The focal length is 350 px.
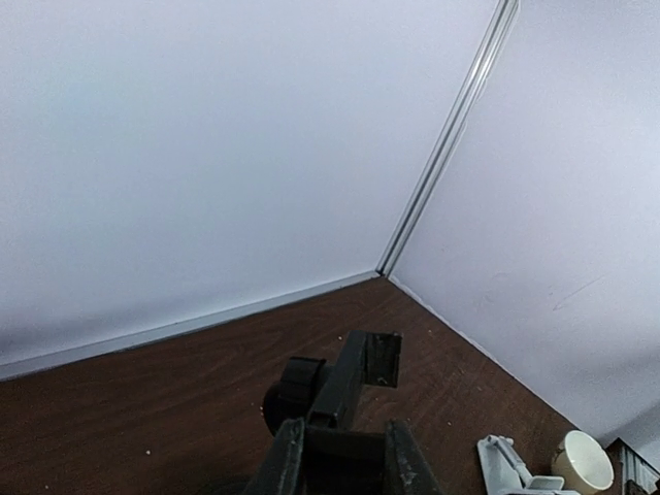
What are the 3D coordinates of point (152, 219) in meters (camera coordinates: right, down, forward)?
(-0.205, -0.042, 0.341)

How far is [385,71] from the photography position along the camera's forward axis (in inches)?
18.70

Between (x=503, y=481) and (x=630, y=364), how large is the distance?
16.11 inches

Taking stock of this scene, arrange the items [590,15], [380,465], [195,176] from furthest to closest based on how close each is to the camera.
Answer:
[590,15] > [195,176] > [380,465]

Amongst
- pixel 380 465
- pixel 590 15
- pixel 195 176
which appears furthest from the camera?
pixel 590 15

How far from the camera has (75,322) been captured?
318 mm

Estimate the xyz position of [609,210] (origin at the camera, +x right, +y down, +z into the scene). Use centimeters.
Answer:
(51.9, -8.9, 52.2)

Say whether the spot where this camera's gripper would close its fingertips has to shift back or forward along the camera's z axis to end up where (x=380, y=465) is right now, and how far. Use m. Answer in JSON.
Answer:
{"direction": "back", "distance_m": 0.023}

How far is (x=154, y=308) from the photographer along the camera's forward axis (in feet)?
1.323

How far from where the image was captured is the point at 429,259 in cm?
78.9

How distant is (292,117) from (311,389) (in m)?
0.369

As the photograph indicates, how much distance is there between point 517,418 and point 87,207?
0.692 meters

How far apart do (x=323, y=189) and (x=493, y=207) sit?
0.380 metres

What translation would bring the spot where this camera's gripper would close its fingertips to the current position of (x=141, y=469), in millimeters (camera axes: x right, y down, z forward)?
(-187, 147, 155)

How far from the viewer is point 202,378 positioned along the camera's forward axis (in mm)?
376

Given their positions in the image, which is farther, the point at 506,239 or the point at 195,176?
the point at 506,239

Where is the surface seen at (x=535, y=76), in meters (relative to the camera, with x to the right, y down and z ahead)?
(0.407, -0.375, 0.574)

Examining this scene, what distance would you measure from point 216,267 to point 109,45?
309 mm

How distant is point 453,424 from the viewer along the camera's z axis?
45.7 cm

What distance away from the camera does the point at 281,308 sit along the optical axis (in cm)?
55.5

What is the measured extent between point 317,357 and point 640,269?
62.1cm

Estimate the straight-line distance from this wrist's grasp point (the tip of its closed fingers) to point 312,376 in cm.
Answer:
3.2

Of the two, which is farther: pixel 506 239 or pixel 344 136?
pixel 506 239

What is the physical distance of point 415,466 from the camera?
0.064 m

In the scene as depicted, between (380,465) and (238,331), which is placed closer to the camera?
(380,465)

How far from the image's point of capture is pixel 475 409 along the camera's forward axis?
1.645 feet

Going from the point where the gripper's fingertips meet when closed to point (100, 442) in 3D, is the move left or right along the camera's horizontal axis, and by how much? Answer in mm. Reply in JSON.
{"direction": "left", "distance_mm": 233}
